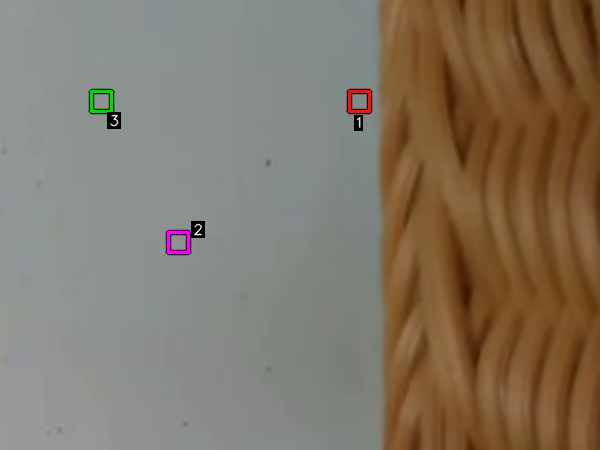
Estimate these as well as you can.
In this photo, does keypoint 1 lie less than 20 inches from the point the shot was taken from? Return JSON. {"estimate": true}
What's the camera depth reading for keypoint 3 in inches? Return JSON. {"estimate_in": 11.3}
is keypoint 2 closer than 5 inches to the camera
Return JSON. {"estimate": false}
